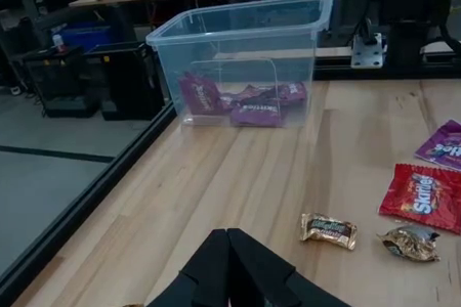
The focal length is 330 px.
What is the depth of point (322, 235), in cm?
31.9
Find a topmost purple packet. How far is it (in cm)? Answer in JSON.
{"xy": [453, 148], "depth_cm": 38.9}
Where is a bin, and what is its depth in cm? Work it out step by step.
Location: (237, 47)
Edge pixels: (162, 63), (312, 63)
Size in the image = 312 - 162 = 150 px
Physical size ≈ 21.7 cm
Distance from the camera = focal length · physical size / size in the image = 330 · 21.7 / 150 = 47.7 cm
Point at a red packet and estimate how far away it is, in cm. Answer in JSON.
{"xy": [426, 199], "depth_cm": 32.9}
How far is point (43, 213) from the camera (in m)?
1.877
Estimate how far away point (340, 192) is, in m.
0.375
